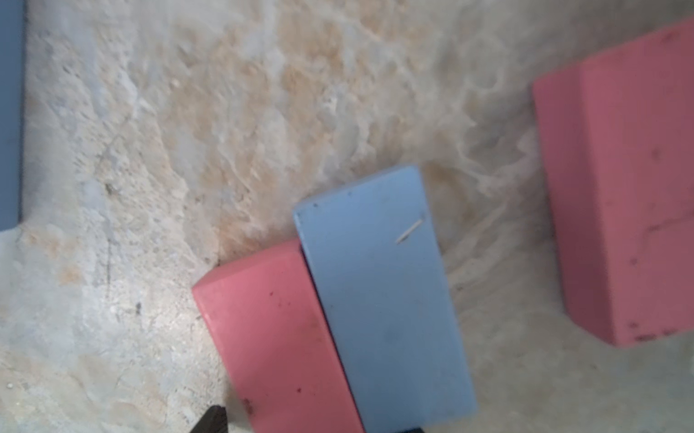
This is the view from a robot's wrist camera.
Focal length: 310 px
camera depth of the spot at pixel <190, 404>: 8.9 cm
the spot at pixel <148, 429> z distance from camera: 9.0 cm
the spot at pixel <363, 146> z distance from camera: 8.1 cm
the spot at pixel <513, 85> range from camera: 8.2 cm
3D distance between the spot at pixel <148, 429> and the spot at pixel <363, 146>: 10.9 cm
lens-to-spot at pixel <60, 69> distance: 7.1 cm
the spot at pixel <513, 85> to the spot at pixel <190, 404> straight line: 12.4 cm
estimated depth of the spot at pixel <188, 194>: 7.9 cm
